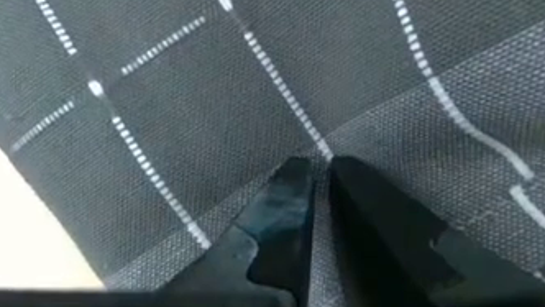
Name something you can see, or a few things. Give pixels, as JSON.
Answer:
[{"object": "fold line crosses", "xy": [319, 174]}]

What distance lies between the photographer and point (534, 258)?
94 millimetres

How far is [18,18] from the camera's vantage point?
0.119m

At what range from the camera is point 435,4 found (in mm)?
89

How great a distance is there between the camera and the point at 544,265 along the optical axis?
95mm

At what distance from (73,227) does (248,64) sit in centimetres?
6.1

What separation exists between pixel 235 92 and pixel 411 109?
0.036 m

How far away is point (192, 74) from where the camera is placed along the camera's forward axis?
11.2cm

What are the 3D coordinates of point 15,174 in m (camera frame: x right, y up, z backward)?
(-0.066, -0.005, -0.136)

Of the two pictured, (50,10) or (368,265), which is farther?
(50,10)

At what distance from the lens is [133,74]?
4.52 inches

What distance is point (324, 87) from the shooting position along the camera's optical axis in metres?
0.104

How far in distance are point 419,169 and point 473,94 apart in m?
0.017

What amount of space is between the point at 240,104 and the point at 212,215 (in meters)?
0.026

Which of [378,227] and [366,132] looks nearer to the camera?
[378,227]

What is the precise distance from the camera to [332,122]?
10.5 centimetres

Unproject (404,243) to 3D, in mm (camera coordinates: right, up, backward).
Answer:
(17, -12, -71)

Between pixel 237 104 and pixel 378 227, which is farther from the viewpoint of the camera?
pixel 237 104
